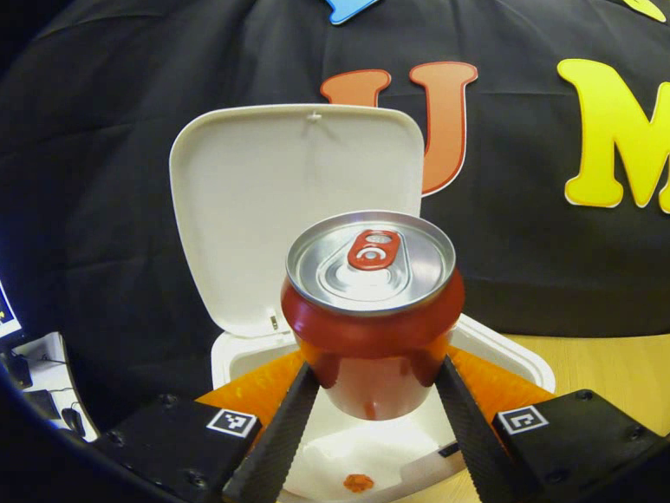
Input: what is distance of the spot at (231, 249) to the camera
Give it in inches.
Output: 7.3 inches
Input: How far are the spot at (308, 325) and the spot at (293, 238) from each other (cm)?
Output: 12.6 centimetres
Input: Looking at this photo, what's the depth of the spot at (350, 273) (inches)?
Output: 3.4 inches
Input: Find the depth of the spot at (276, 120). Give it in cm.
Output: 15.9 centimetres
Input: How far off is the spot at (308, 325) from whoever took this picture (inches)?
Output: 3.3 inches
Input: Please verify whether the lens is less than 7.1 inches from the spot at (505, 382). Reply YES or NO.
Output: YES
